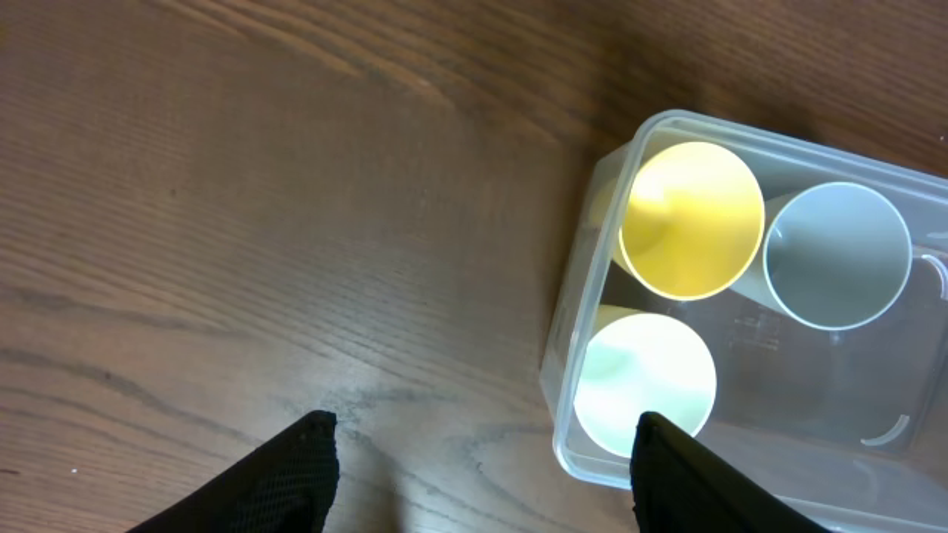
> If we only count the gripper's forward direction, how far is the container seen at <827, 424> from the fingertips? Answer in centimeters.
Roughly 19.6 cm.
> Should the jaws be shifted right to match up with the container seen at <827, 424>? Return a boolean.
True
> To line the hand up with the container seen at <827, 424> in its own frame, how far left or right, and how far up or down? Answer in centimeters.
It's 25.9 cm to the right and 18.8 cm down.
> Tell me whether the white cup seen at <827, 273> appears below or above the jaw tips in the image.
The white cup seen at <827, 273> appears above the jaw tips in the image.
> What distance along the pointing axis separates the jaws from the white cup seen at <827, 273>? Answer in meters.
Close to 0.187 m.
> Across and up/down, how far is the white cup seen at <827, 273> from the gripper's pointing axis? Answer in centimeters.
To line the gripper up with the white cup seen at <827, 273> in its own frame, it should move 21.1 cm to the right and 5.8 cm down.
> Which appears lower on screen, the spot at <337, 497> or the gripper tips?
In the picture, the spot at <337, 497> appears lower than the gripper tips.
